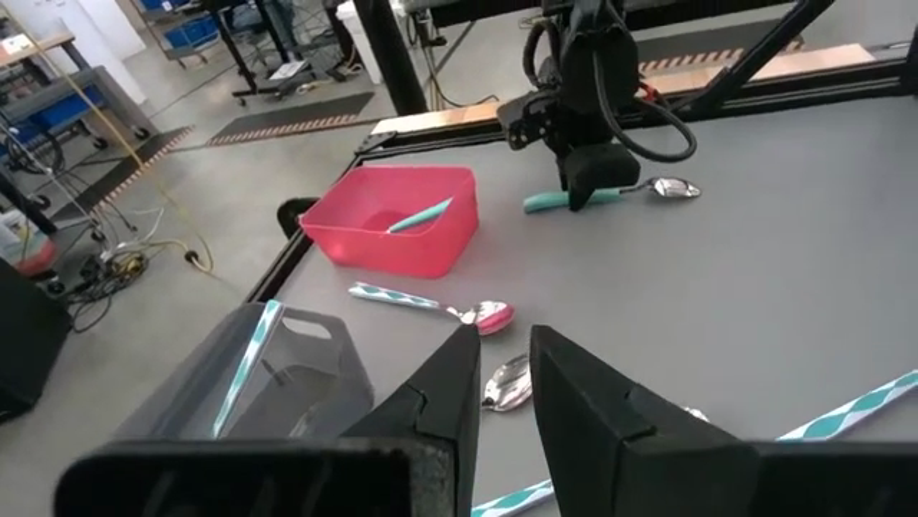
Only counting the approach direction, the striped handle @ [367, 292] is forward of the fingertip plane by 36.7 cm.
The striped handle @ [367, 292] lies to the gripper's left.
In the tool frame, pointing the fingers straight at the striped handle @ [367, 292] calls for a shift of 11.5 cm left and 14.7 cm down.
